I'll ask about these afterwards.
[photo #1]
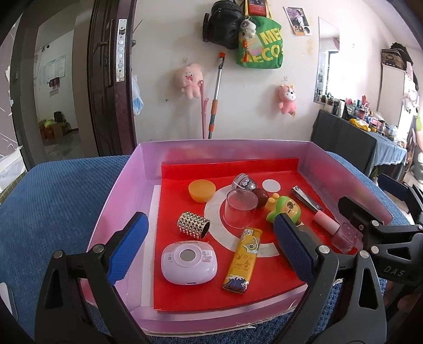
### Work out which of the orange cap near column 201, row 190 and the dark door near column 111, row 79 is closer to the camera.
orange cap

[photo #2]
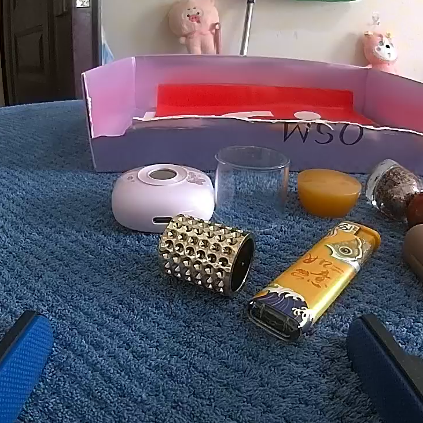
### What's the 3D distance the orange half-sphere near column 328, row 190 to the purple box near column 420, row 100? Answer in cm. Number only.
23.3

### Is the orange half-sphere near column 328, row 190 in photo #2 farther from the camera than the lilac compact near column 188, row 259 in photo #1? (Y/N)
Y

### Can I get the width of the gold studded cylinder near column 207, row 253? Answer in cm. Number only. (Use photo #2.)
2.4

